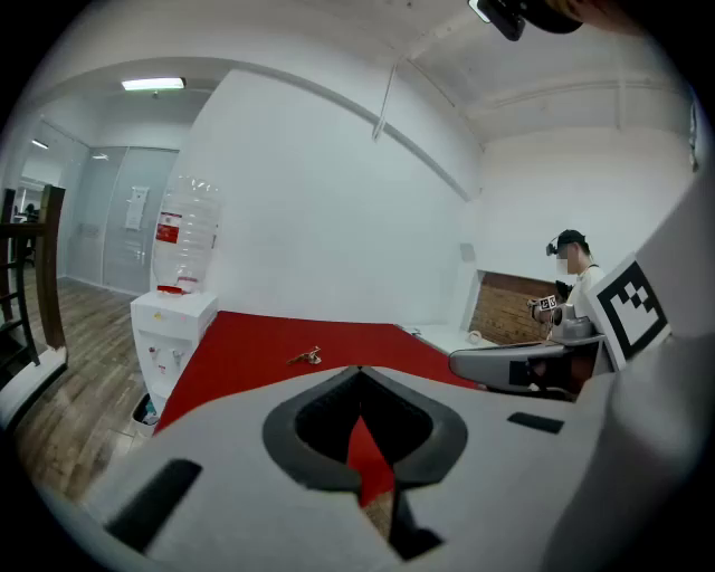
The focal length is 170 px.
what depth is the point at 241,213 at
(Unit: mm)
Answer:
Roughly 705 mm
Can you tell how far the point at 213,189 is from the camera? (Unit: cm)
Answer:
Roughly 49.0 cm
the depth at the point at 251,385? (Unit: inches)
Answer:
Roughly 15.1 in
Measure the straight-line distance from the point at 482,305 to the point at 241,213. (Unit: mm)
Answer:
Roughly 2332 mm
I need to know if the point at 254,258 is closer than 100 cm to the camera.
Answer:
Yep
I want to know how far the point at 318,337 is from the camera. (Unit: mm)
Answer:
Roughly 793 mm
